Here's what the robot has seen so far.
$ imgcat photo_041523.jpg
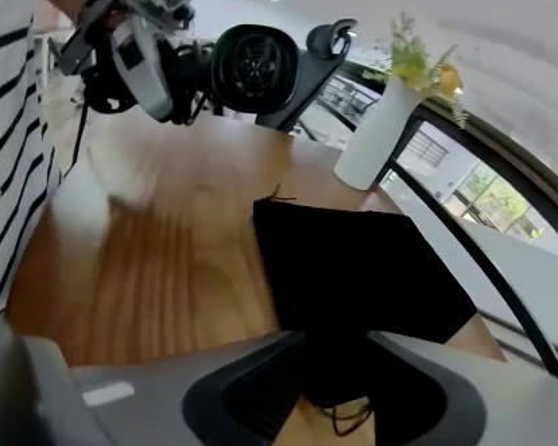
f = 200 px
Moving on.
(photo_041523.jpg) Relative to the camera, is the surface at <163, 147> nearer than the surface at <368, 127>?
Yes.

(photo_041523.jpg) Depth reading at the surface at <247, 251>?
Maybe 0.229 m.

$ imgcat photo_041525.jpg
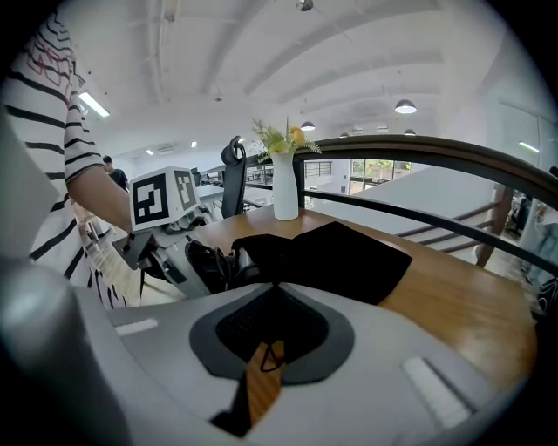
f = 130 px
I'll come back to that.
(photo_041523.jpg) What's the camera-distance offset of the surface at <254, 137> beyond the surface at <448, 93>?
Roughly 0.217 m farther from the camera.

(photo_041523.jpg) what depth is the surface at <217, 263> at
The camera is 0.207 m from the surface at <217, 263>.

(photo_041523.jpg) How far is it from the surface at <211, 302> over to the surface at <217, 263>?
Straight line: 0.042 m.

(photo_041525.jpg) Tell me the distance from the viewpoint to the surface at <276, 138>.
Close to 0.388 m.

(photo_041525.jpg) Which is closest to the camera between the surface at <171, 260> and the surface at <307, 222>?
That's the surface at <171, 260>.

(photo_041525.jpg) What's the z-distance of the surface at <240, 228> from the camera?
It's roughly 0.466 m from the lens.

